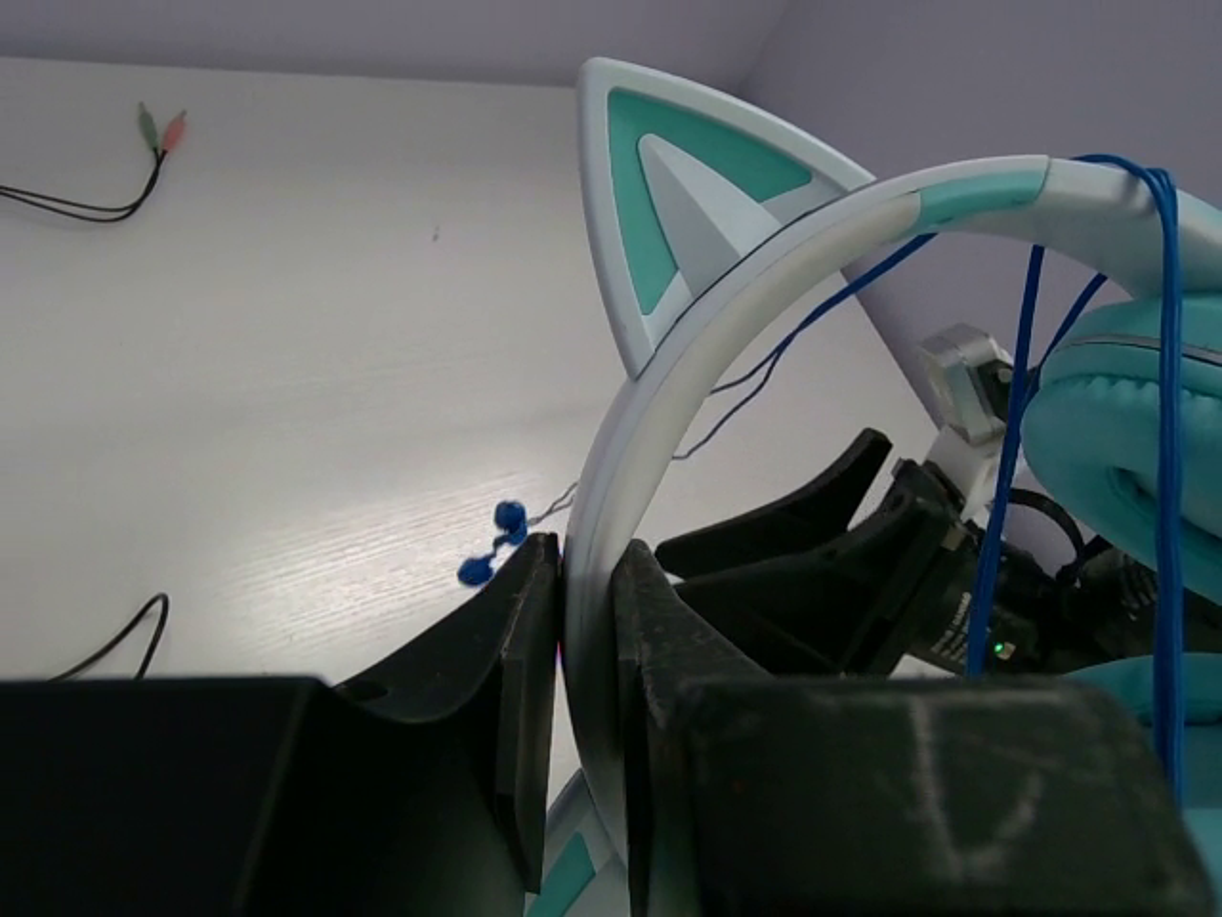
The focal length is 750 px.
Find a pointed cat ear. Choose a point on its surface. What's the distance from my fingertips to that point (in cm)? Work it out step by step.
Where the fingertips would meet: pixel (587, 550), depth ≈ 14.9 cm
Pointed cat ear: pixel (694, 172), depth ≈ 12.5 cm
Forward = object depth - fingertip depth = 12.5 - 14.9 = -2.4 cm
Right of the fingertips ≈ 1.9 cm
Down from the fingertips ≈ -6.6 cm
Distance = √(forward² + right² + down²) = √((-2.4)² + 1.9² + (-6.6)²) = 7.3 cm
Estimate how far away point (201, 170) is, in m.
0.56
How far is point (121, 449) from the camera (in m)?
0.45
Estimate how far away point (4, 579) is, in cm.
40.1
